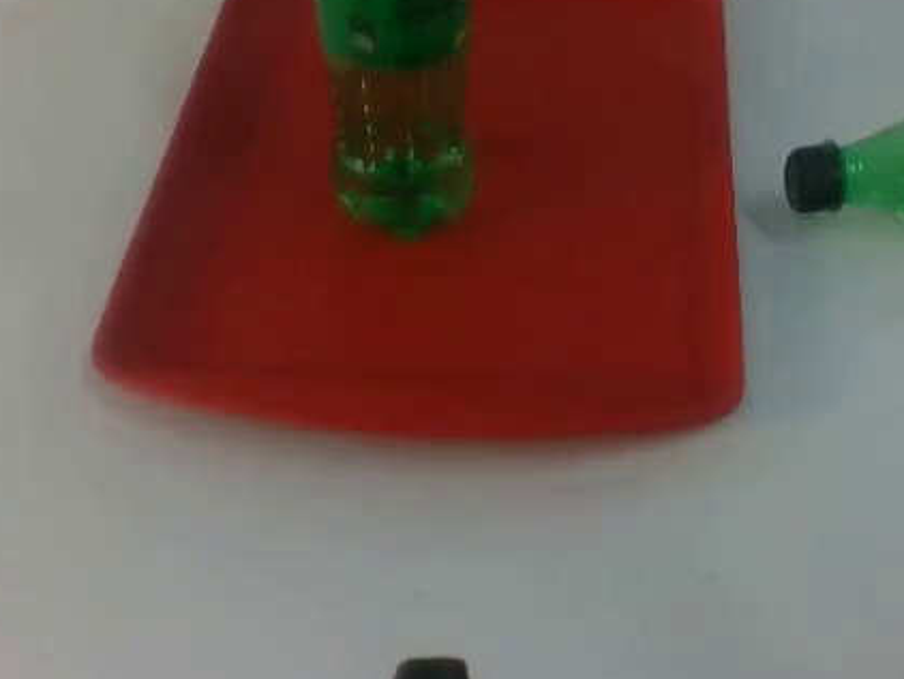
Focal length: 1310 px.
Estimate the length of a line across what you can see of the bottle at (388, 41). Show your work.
True span ≈ 5.5 cm
Endpoints: (322, 41), (465, 41)
Apparent span = 465 - 322 = 143 px
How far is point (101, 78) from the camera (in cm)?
65.1
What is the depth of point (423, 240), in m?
0.572
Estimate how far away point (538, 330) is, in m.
0.538
